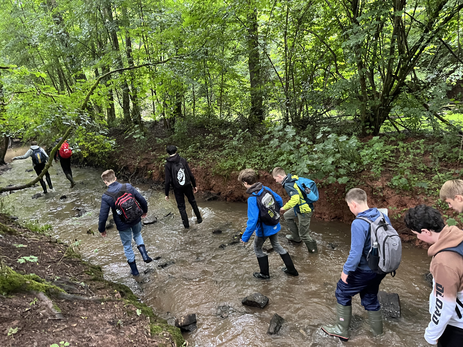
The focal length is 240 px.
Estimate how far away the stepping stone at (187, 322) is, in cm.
353.5
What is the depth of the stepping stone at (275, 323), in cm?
342.6
